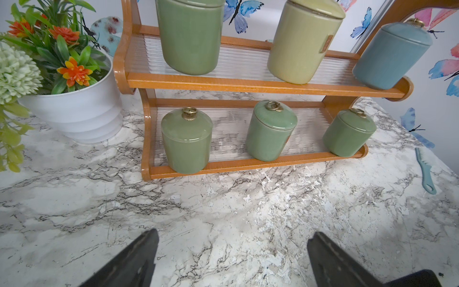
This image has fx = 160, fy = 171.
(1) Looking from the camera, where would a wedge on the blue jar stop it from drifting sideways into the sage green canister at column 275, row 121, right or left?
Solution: left
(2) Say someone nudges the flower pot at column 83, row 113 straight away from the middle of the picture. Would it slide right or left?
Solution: left
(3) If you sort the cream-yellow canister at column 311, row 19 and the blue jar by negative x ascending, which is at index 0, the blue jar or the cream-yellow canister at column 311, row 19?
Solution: the blue jar
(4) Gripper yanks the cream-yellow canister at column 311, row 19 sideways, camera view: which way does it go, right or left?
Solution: left
